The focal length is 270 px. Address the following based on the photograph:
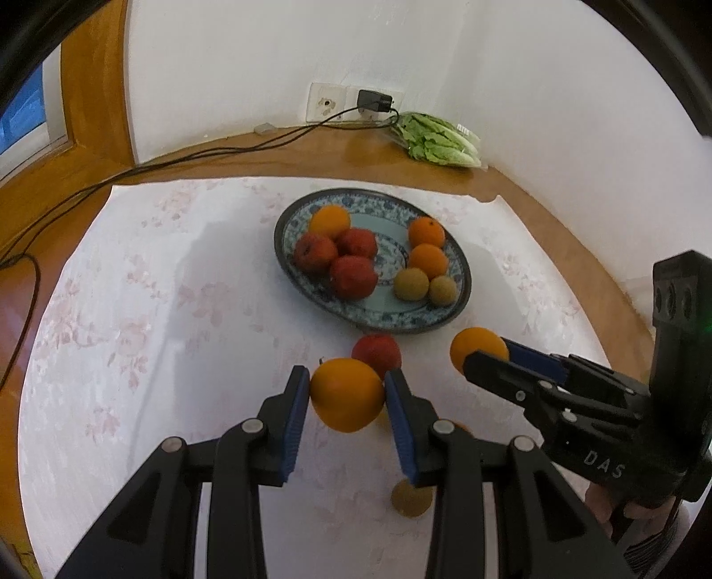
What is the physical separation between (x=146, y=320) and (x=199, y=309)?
0.043 metres

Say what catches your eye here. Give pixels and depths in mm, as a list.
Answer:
- charger (374, 100): 428 mm
- small yellowish fruit (412, 499): 115 mm
- blue-patterned plate (281, 250): 202 mm
- red apple (376, 351): 157 mm

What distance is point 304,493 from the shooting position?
0.123m

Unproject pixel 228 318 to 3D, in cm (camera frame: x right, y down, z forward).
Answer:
(-8.0, 1.0, 17.7)

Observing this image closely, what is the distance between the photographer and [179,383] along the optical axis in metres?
0.143

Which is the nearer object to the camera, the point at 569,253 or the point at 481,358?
the point at 481,358

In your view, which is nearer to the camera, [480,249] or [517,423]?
[517,423]

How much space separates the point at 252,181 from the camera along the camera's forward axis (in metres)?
0.299

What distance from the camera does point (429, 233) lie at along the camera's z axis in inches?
9.25

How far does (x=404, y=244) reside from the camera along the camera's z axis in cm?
25.8

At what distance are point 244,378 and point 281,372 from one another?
24 millimetres

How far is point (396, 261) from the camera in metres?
0.240

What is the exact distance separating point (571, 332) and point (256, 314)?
1.116ft

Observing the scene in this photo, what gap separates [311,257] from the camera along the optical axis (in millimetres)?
189

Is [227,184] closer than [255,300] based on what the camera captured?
No

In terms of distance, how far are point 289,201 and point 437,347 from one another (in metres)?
0.211

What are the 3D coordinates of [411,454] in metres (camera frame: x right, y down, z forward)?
(0.020, 0.045, 0.071)

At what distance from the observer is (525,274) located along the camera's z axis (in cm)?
28.1
